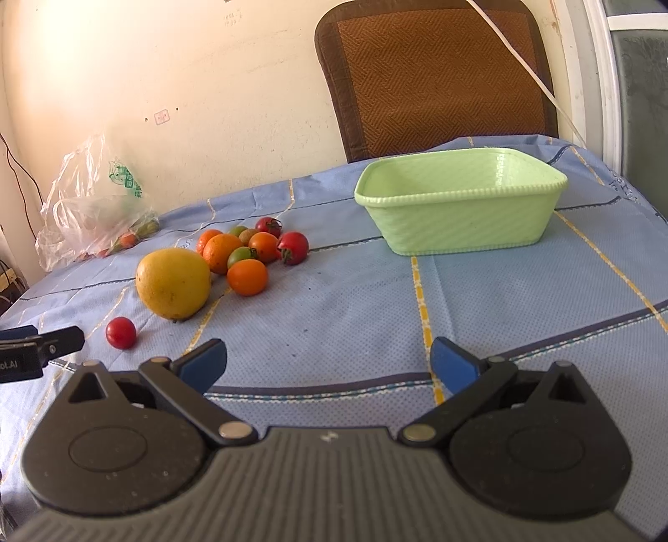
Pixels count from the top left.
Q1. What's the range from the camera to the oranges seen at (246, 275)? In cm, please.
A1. 23.6 centimeters

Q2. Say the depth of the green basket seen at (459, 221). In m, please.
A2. 0.203 meters

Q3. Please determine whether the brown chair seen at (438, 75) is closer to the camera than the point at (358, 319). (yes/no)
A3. no

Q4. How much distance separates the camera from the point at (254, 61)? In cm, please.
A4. 41.9 centimeters

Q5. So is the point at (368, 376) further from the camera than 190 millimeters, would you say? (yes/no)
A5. no

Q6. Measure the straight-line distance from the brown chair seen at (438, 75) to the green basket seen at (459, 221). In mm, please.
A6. 328 millimeters

